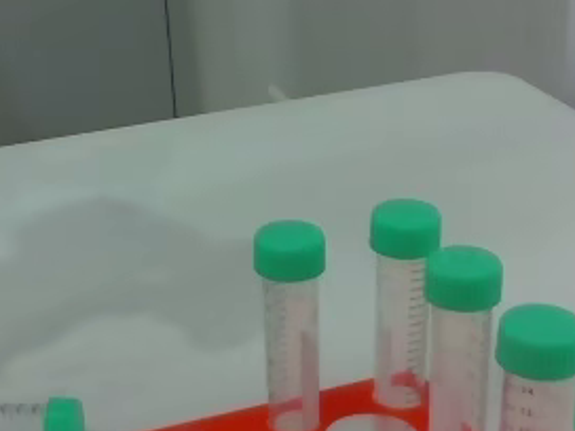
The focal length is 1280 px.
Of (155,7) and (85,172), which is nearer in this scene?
(85,172)

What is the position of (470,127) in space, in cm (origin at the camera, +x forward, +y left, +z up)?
(71.1, -9.9, 4.8)

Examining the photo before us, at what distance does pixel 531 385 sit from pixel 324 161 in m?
0.386

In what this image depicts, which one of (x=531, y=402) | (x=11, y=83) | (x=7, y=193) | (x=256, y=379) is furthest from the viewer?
(x=11, y=83)

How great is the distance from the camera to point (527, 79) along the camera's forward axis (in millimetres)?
843

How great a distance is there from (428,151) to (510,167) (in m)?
0.046

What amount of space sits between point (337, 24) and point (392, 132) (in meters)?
0.429

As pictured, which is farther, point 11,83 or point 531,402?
point 11,83

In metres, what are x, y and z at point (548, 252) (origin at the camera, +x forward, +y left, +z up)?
(0.572, -0.113, -0.016)

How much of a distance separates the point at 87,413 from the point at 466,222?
21.5 centimetres

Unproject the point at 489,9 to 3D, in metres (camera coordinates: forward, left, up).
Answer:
(0.876, -0.134, 0.138)

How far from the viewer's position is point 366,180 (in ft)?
2.131

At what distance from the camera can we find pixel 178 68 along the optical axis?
164.9cm

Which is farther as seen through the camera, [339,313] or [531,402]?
[339,313]

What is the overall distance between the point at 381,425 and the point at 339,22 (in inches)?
31.19

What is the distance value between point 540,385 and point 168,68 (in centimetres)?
141.6

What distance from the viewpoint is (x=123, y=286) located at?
556mm

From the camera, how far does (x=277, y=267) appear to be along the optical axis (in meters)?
0.328

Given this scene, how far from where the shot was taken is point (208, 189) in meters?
0.648

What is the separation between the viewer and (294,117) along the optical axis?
2.416 ft

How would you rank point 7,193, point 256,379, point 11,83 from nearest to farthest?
point 256,379 < point 7,193 < point 11,83

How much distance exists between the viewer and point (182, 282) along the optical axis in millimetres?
559

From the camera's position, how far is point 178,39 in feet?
5.327
